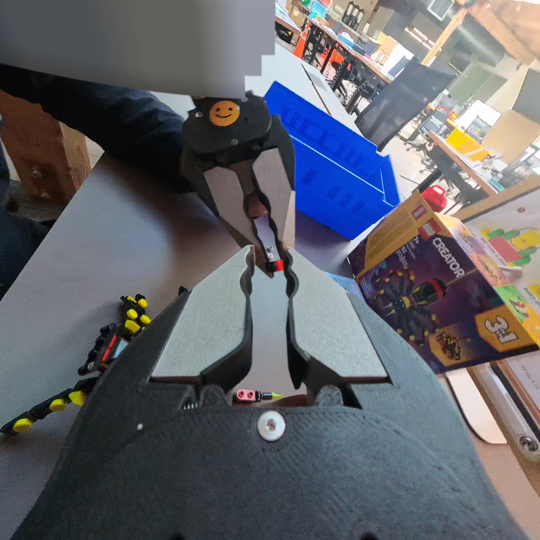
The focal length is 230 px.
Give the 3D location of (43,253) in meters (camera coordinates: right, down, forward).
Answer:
(-0.199, -0.014, 0.199)

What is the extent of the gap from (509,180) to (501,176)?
6.7cm

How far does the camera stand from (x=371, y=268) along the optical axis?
0.330 meters

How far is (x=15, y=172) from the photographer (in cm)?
99.6

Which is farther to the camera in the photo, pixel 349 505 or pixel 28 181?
pixel 28 181

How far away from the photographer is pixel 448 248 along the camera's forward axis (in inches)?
9.41

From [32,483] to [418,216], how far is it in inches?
15.52

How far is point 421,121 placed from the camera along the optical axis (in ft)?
15.362

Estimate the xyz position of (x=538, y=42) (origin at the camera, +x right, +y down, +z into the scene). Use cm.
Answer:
(492.9, -417.6, 415.5)

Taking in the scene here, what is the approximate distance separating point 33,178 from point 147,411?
1.310 metres

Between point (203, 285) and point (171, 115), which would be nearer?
point (203, 285)

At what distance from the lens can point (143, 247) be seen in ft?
0.793

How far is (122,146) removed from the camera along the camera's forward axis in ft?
0.922

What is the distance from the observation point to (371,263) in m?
0.332

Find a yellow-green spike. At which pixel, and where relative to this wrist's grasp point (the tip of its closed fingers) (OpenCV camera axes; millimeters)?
[277,396], offset (7, 126, 48)

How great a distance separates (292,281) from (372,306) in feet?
0.837

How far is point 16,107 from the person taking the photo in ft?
2.353

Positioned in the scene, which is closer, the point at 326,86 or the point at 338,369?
the point at 338,369
